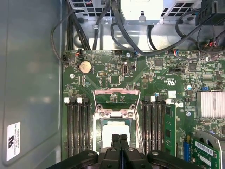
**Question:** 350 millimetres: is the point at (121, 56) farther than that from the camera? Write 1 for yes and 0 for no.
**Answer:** 0

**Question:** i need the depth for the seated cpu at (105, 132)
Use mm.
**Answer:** 223 millimetres

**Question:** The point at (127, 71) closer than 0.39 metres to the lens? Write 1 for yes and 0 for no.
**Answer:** 1

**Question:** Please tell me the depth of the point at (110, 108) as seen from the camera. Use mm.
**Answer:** 232 millimetres

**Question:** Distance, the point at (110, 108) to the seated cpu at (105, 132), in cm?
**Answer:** 3.9 centimetres

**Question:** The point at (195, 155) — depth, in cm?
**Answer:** 20.0 centimetres

